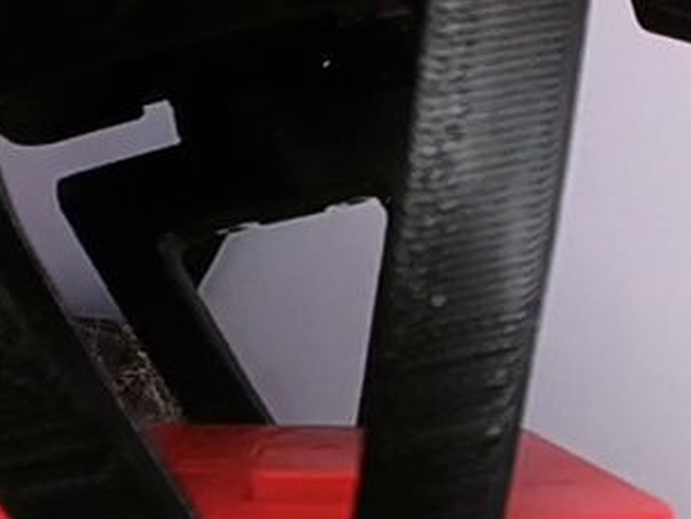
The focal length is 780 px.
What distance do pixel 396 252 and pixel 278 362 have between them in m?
0.663

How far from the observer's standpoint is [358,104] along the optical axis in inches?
3.93

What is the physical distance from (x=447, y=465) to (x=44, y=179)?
0.591 metres

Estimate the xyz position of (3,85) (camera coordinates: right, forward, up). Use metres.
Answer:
(-0.027, 0.057, 0.014)

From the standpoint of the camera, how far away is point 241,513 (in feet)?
0.190

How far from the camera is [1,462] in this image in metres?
0.048

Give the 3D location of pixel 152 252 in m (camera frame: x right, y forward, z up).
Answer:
(-0.027, 0.107, 0.001)

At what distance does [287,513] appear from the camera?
58 millimetres

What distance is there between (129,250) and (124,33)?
5.4 cm

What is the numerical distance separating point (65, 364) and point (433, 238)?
0.025 metres

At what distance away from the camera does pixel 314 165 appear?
10.4 cm

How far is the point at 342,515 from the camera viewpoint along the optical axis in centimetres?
5.8

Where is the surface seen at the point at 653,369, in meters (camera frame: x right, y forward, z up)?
(0.206, 0.495, -0.070)

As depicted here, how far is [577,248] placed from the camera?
545mm

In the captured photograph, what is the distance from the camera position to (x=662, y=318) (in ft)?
1.632

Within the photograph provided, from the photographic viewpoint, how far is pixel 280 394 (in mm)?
694
